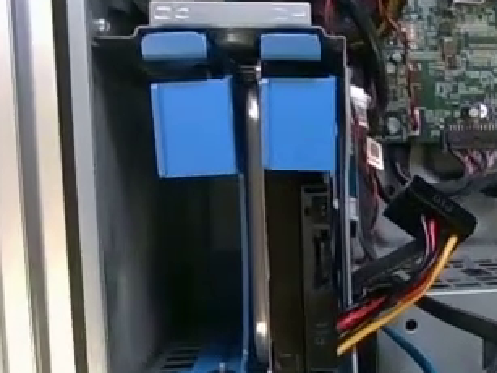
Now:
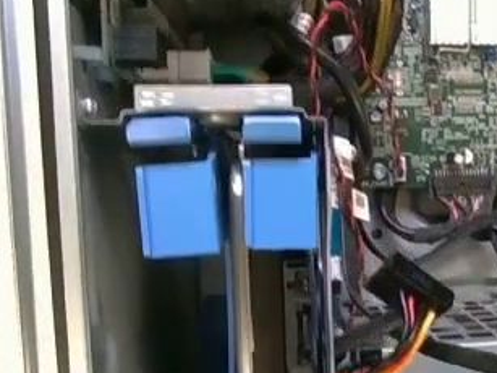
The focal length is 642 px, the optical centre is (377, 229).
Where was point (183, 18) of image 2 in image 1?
out of view
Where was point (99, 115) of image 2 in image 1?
[113, 33]
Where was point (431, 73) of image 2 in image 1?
[445, 26]
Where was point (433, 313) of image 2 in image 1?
[455, 238]
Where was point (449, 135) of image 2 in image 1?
[463, 89]
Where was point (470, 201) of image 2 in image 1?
[484, 157]
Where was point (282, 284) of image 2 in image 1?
[299, 210]
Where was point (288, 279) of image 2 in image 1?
[306, 205]
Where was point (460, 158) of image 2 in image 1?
[475, 112]
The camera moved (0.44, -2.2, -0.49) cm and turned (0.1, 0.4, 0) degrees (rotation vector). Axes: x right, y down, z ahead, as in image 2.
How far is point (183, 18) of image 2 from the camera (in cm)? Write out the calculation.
Match in image 1: out of view, so can't triangulate
Estimated depth ≈ 27.4 cm
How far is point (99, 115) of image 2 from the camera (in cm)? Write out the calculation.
Match in image 1: (113, 33)
Lens distortion: small
Corrected for the turn = (113, 33) rotated by (-0.1, -0.4, 0) degrees = (108, 34)
Parallax in y = 34 - 115 = -81 px
Pixels from centre = 34 - 229 = -195 px
Depth = (focal length · move down - pixels from centre · move ahead) / parallax = (642 · (-2.2) - (-195) · (-0.49)) / (-81) = (-1412.4 - 95.55) / (-81) = -1507.95 / (-81) = 18.6 cm
